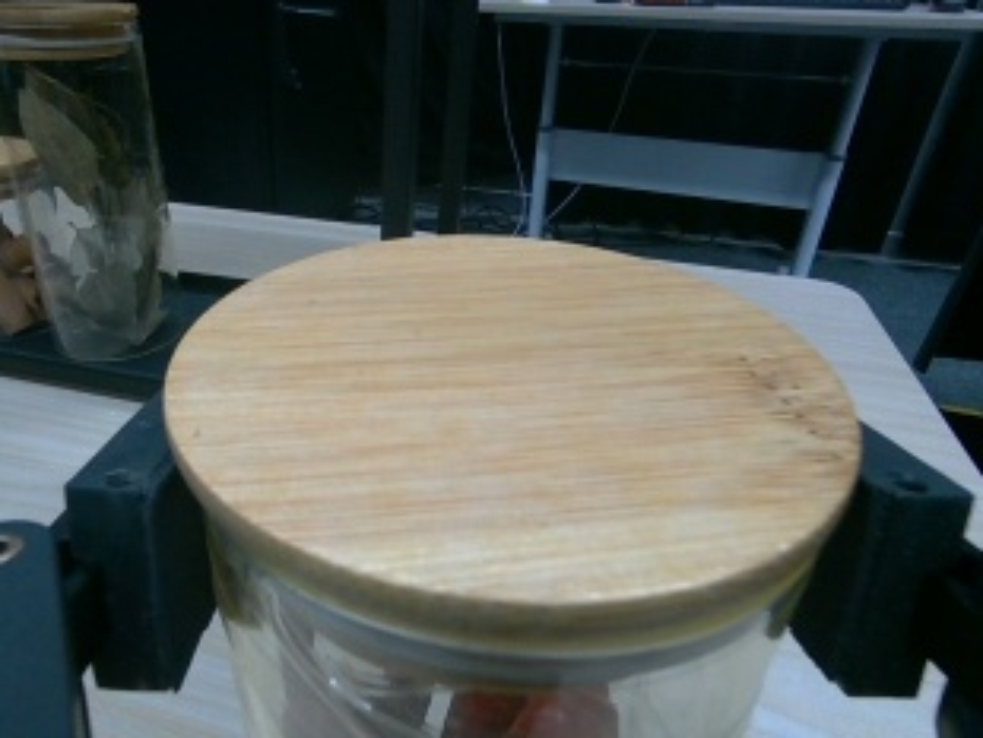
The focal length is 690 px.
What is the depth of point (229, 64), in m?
1.652
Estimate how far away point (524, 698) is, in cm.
5.3
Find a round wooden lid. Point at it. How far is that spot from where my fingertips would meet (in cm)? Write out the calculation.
Where the fingertips would meet: at (472, 397), depth ≈ 11.2 cm
Round wooden lid: at (515, 438), depth ≈ 6.3 cm
Ahead = object depth − fingertip depth = 6.3 − 11.2 = -4.9 cm
Right of the fingertips ≈ 0.0 cm
Down from the fingertips ≈ 0.1 cm
Straight-line distance = √(ahead² + right² + down²) = √((-4.9)² + 0.0² + 0.1²) = 4.9 cm
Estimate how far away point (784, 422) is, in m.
0.066
